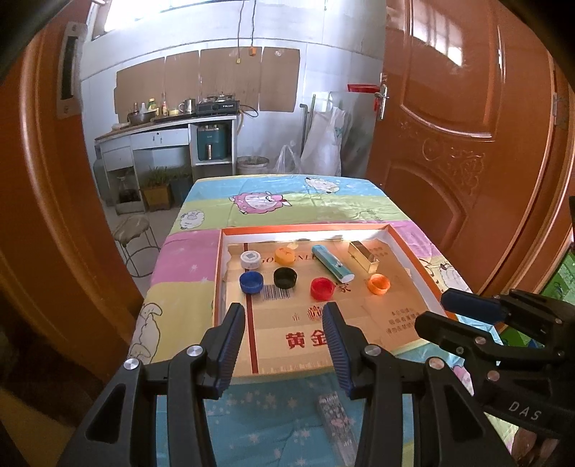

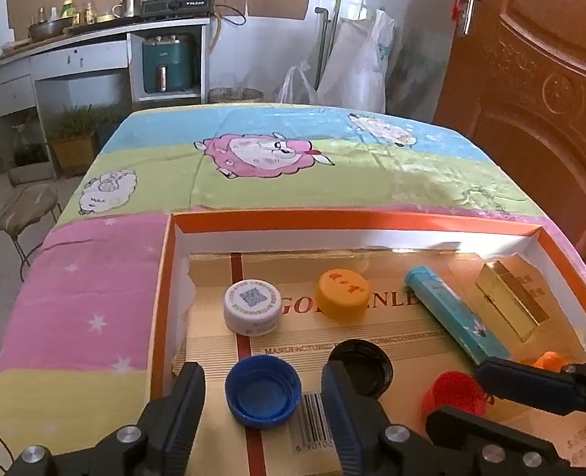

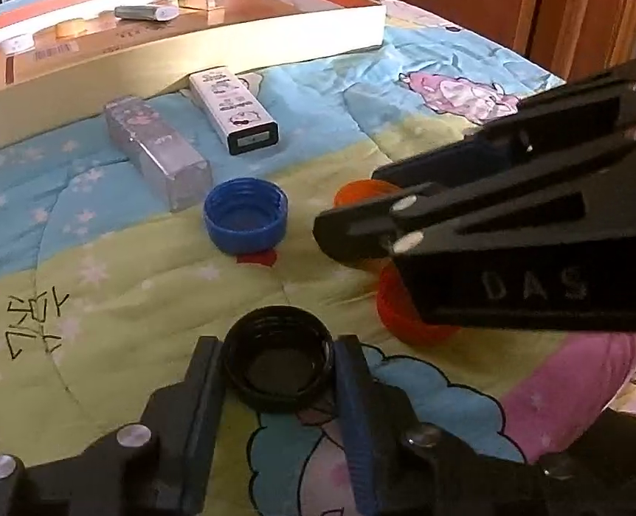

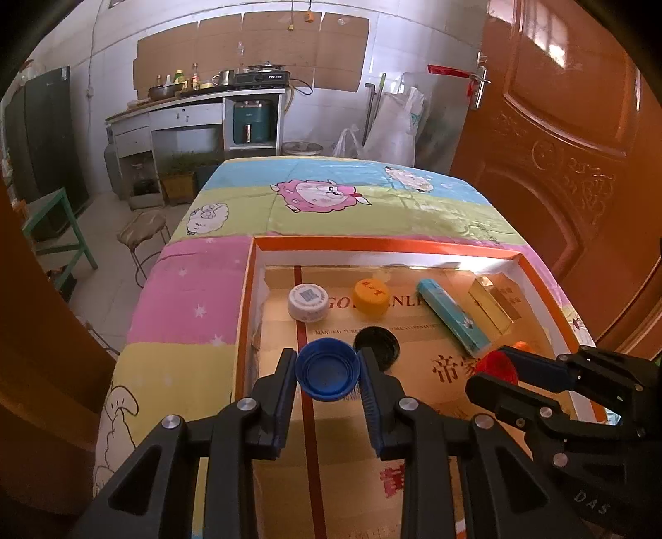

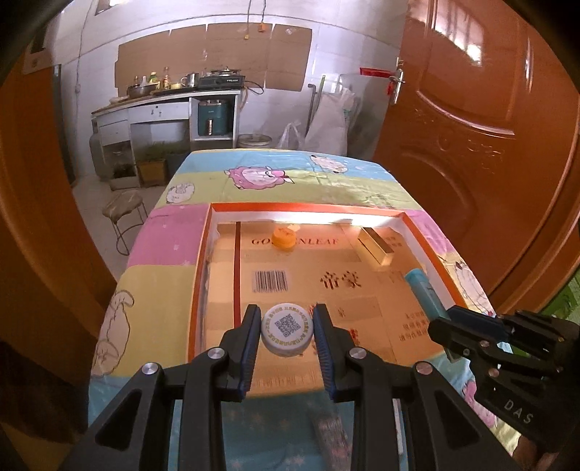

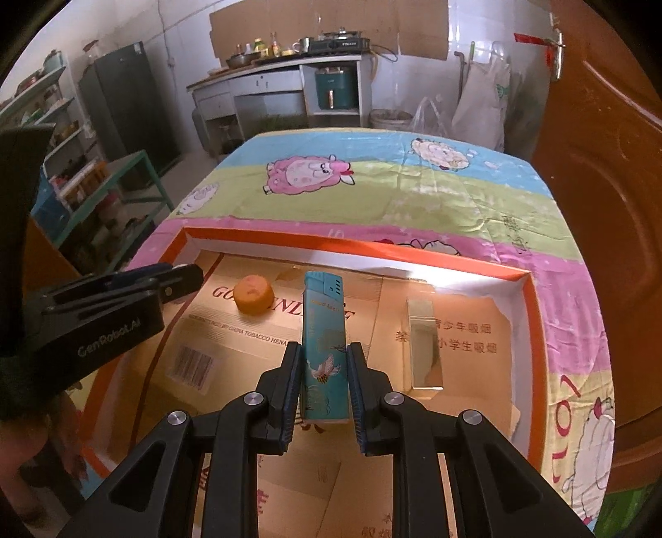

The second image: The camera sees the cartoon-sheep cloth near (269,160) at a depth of 31 centimetres.
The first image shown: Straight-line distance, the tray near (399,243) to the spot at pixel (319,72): 202 centimetres.
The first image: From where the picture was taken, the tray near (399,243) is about 35 centimetres away.
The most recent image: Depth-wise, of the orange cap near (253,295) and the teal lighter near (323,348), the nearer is the teal lighter.
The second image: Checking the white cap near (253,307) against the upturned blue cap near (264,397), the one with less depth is the upturned blue cap.
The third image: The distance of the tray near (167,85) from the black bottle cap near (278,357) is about 19 centimetres.
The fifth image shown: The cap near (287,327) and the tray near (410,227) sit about 29 centimetres from each other.
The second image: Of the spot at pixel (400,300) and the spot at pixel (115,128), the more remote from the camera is the spot at pixel (115,128).
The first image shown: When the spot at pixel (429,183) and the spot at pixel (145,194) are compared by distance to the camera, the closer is the spot at pixel (429,183).
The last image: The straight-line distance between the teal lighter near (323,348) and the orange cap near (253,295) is 8 centimetres.
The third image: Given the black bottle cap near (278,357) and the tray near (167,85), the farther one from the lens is the tray.
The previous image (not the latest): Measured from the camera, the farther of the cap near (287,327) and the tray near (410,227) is the tray.
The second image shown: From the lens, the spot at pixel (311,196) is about 27 centimetres away.
